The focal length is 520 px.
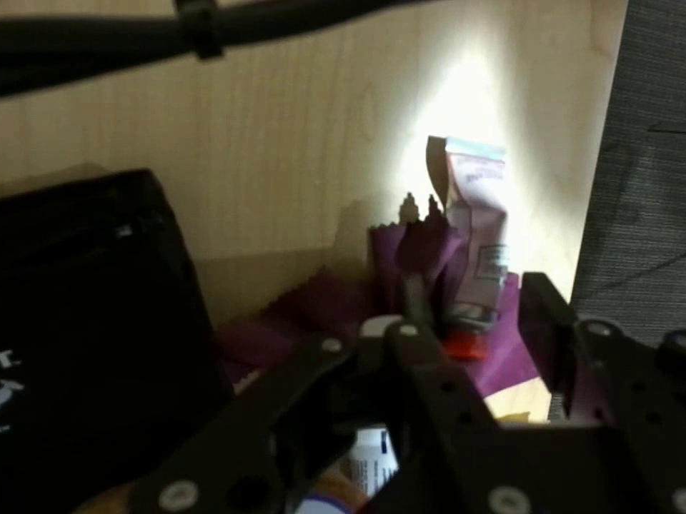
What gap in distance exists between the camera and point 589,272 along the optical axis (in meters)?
1.120

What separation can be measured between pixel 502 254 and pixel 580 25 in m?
0.099

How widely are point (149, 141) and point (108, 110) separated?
0.049 feet

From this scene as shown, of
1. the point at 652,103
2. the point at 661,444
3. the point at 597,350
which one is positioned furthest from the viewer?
the point at 652,103

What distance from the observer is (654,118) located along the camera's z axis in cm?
104.7

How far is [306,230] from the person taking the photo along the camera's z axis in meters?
0.194

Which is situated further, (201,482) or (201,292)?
(201,292)

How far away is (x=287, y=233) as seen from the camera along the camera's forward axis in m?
0.193

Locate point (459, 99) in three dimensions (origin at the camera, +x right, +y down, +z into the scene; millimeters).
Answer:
(44, -60, 196)

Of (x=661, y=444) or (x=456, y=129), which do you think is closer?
(x=661, y=444)

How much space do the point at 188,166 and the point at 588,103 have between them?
15.9 centimetres

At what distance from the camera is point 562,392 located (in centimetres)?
13.8

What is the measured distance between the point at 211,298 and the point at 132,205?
4.3 centimetres

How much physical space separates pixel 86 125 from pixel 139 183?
0.026 metres

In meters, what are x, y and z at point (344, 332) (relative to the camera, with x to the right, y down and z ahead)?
(0.001, 0.027, 0.187)

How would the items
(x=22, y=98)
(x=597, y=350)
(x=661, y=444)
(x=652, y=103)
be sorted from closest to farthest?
1. (x=661, y=444)
2. (x=597, y=350)
3. (x=22, y=98)
4. (x=652, y=103)

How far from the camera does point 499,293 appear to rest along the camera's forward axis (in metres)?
0.185

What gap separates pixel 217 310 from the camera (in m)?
0.194

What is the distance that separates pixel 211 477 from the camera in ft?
0.274

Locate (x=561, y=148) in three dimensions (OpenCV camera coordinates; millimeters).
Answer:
(90, -45, 211)

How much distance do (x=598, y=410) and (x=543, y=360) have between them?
0.165 ft

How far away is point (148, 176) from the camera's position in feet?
0.564

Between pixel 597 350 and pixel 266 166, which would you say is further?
pixel 266 166
